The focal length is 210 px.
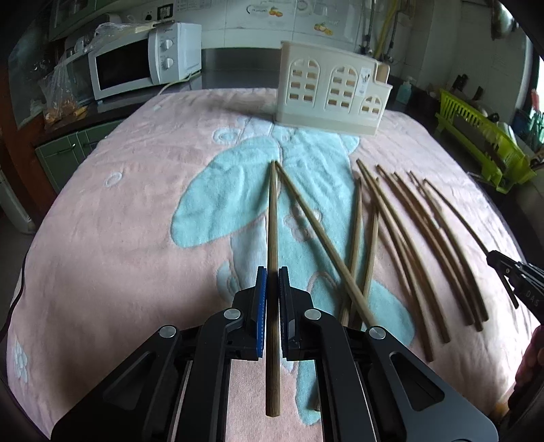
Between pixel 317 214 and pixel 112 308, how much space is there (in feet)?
0.645

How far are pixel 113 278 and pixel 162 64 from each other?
2.483ft

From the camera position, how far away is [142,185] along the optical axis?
200 millimetres

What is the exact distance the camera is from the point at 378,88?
0.265 m

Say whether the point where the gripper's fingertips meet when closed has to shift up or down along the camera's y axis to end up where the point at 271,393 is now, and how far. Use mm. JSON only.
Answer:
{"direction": "down", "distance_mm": 56}

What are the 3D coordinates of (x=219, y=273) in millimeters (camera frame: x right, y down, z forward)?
(-41, 40, 148)

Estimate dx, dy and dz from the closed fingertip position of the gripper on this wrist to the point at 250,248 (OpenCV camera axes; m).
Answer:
(-0.019, -0.012, 0.035)

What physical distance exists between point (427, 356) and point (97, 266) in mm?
287

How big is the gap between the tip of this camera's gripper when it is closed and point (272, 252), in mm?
16

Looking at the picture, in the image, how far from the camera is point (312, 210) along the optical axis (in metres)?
0.199

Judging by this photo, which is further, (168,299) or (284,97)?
(284,97)

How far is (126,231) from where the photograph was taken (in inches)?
6.27

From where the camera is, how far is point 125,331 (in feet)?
0.342

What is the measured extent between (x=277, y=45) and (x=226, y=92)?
0.644m

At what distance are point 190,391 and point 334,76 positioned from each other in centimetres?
35.6

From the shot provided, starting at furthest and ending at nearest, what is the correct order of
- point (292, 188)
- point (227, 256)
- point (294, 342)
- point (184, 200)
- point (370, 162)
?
point (370, 162), point (292, 188), point (184, 200), point (227, 256), point (294, 342)

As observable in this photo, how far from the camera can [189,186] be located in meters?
0.205

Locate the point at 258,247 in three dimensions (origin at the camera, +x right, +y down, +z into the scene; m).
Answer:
(-0.013, 0.022, 0.167)

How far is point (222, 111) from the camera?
34.8 cm

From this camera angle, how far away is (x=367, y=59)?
226mm

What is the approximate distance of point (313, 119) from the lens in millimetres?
312

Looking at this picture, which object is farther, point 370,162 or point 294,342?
point 370,162

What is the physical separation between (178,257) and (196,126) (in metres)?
0.238

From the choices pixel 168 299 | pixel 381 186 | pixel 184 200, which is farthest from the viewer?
pixel 381 186

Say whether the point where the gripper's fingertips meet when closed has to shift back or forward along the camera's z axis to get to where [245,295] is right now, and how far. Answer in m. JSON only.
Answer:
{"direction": "back", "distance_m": 0.038}

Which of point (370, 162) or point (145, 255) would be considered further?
point (370, 162)

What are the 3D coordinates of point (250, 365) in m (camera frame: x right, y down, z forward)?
(-0.015, 0.091, 0.107)
